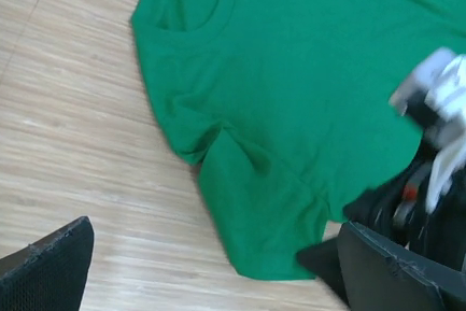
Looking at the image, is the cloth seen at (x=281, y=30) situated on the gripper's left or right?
To line up with the cloth, the gripper must shift right.

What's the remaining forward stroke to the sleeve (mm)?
The approach depth from the fingertips to the sleeve is about 163 mm.

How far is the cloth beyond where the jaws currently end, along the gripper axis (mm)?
Only counting the approach direction, the cloth is forward of the fingertip plane by 342 mm.

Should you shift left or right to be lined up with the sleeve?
The sleeve is positioned to the gripper's right.

